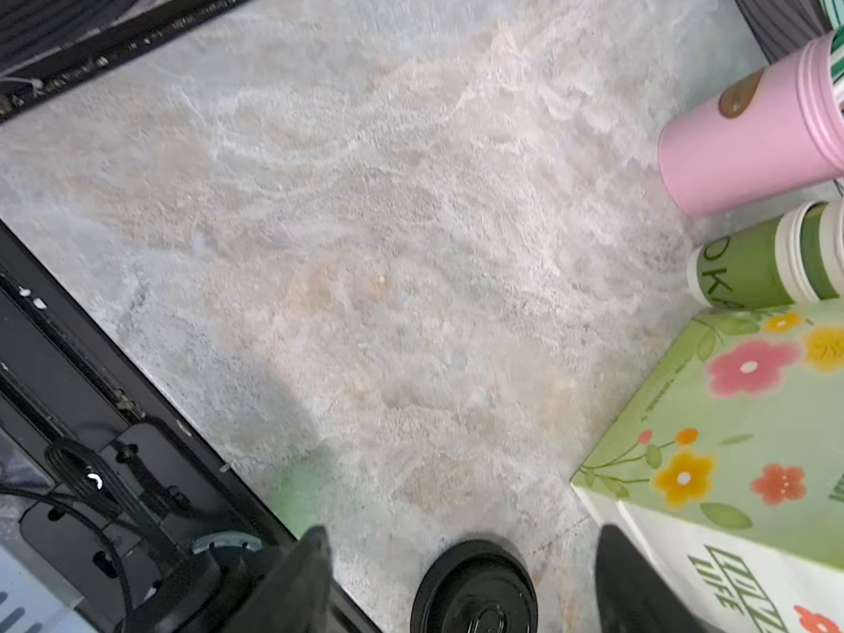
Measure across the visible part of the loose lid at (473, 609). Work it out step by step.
Physical size ≈ 8.5 cm
Endpoints: (412, 609), (537, 609)
Apparent size = 537 − 412 = 125 px
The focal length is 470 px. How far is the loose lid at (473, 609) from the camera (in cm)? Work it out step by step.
Distance = focal length × physical size ÷ apparent size = 470 × 8.5 ÷ 125 = 32.0 cm
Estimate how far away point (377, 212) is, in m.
0.342
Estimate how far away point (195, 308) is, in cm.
28.5
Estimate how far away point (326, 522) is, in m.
0.299
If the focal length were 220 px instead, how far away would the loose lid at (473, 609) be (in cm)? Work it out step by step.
Distance = focal length × physical size ÷ apparent size = 220 × 8.5 ÷ 125 = 15.0 cm
